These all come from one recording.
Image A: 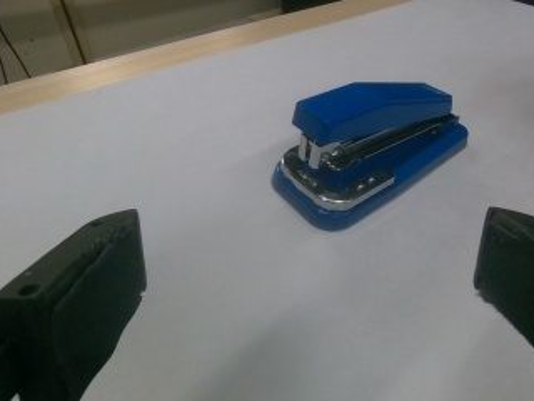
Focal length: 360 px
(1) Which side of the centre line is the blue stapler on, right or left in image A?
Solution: Right
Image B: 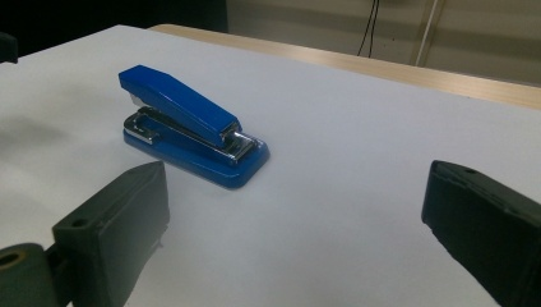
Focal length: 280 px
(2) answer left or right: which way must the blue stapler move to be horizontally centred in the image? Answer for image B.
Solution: Right
